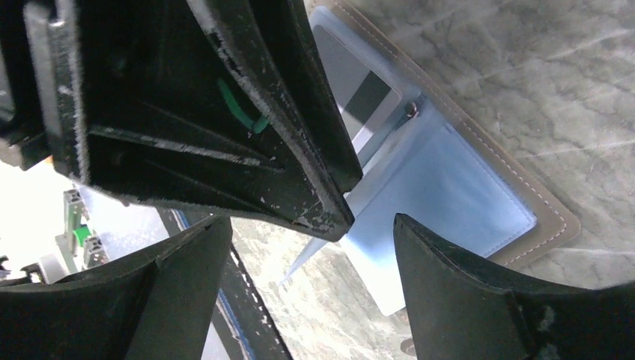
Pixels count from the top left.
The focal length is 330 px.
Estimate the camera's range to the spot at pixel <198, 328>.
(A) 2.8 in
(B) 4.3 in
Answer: B
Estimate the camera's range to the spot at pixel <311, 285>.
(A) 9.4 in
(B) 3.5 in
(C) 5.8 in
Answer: A
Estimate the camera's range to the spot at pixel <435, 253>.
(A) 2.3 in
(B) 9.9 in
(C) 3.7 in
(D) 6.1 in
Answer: C
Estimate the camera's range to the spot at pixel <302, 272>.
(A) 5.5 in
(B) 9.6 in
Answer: B
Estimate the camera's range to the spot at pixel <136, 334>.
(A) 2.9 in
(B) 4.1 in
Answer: A
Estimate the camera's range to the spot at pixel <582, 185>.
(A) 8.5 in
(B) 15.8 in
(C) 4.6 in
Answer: C
